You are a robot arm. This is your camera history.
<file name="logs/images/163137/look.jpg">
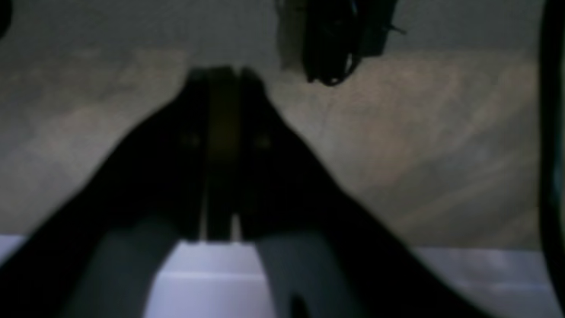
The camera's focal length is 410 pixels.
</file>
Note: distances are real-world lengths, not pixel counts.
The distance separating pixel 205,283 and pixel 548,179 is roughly 108.8 cm.
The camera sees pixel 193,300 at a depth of 113.3 cm.
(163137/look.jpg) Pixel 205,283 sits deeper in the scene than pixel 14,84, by 38.9 cm.
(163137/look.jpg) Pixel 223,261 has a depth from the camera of 119.9 cm.
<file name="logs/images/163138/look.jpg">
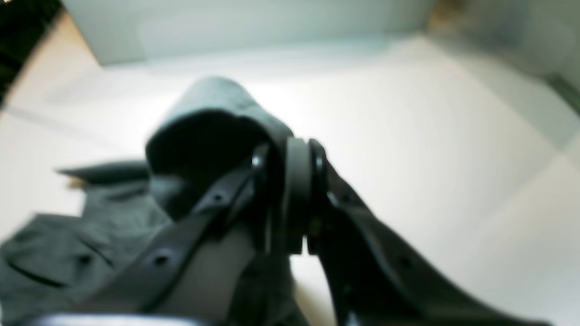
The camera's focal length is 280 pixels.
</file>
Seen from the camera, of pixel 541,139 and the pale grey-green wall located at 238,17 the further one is the pale grey-green wall located at 238,17.
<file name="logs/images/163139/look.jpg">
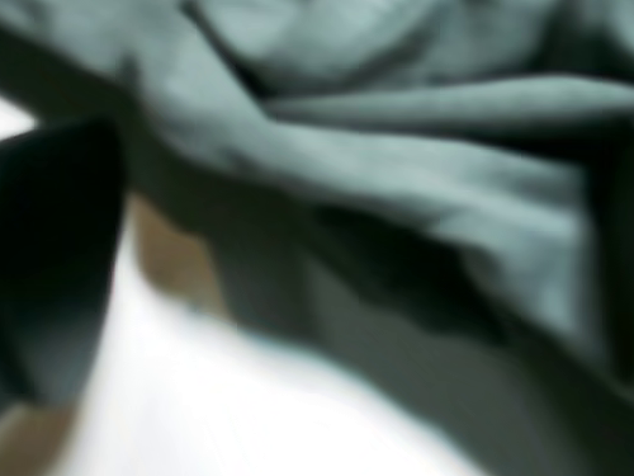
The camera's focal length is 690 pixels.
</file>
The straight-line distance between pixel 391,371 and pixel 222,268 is 3.9 cm.
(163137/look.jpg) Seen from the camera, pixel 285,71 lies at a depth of 80.5 cm.
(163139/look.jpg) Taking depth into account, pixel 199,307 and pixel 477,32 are 7.3 cm apart.
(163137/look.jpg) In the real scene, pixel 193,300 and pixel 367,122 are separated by 66.0 cm, point to point.
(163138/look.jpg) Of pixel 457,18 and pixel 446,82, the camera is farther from pixel 457,18.
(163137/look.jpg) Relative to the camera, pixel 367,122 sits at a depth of 91.9 cm.
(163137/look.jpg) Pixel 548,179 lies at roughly 17.5 cm from the camera.
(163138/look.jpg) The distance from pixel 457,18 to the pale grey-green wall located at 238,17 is 52.9 cm.
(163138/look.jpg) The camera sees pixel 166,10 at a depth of 53.2 cm.
